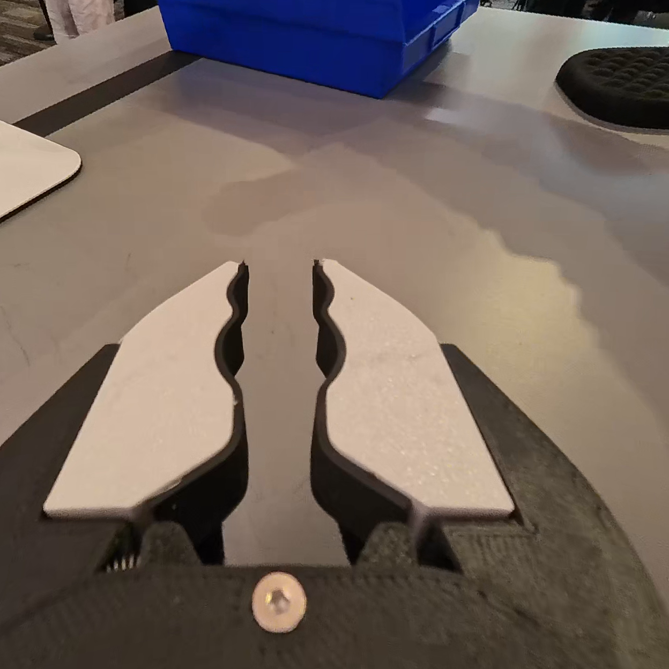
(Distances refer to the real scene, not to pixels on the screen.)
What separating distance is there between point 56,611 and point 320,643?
0.029 meters

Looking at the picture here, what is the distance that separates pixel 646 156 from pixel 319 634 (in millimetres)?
411

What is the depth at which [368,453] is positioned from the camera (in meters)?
0.072

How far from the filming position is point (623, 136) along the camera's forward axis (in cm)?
36.4

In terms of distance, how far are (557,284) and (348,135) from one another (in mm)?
200

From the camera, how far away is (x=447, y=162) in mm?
331

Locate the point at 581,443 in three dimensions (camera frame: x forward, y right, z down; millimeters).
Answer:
(201, 100, 44)

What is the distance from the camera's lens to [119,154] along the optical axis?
319 millimetres

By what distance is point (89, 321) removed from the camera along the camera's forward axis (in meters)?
0.219

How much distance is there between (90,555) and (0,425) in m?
0.175

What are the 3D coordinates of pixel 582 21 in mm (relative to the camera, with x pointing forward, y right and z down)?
(531, 288, -378)

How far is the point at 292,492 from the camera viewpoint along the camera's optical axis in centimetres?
17.7

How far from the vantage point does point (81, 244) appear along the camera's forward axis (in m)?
0.254

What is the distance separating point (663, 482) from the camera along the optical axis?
19.4 centimetres

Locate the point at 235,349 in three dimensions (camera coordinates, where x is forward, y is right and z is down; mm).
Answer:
(98, -24, 3)

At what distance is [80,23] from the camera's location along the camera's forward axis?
1766 mm
